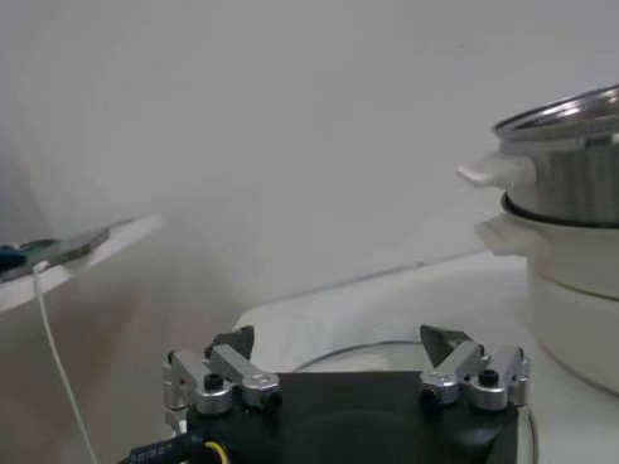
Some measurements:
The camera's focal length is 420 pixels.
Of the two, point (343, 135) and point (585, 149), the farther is point (343, 135).
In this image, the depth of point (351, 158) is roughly 67 cm.
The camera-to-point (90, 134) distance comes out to 70 cm.
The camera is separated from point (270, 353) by 55 cm.
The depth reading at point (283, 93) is 66 cm.
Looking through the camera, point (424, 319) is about 53 cm away.
